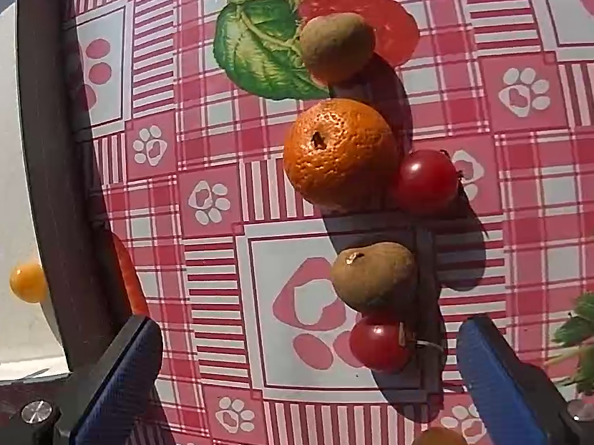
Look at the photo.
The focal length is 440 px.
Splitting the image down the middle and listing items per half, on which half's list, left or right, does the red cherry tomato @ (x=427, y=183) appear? right
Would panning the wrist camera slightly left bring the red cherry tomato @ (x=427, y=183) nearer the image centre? no
